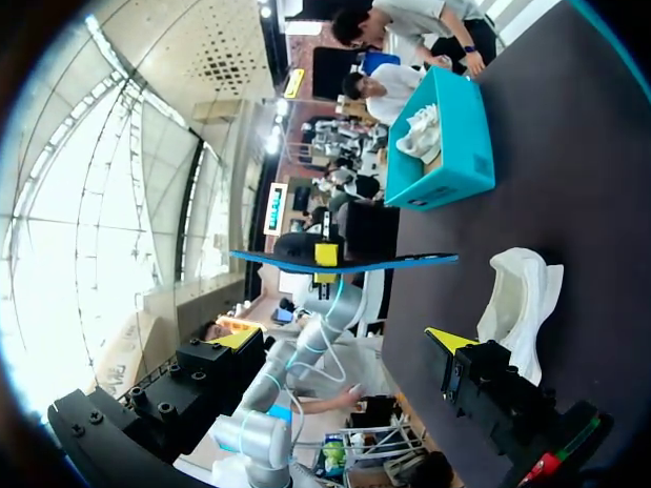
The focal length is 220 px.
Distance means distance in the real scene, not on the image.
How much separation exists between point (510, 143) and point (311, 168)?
7376 millimetres

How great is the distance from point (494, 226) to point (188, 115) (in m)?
6.91

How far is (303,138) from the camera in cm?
642.2

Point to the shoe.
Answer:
(520, 303)

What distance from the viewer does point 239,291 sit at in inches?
286.91

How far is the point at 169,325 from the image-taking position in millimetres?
4211

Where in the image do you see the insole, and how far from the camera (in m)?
(362, 266), 0.233 m

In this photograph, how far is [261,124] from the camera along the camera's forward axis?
606.1cm

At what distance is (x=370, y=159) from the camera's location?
4.41 metres

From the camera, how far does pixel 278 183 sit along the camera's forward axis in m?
7.36

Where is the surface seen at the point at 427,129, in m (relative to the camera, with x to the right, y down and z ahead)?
(0.275, -0.321, 0.508)

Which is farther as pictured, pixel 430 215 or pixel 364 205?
pixel 364 205

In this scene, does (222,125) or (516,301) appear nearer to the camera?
(516,301)

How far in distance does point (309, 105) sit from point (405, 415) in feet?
24.13

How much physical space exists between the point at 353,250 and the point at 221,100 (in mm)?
6231

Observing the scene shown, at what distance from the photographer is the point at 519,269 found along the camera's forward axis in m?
0.19

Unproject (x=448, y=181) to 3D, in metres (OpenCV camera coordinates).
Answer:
(0.249, -0.131, 0.391)

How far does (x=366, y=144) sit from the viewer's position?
439.0cm

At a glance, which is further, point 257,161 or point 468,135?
point 257,161
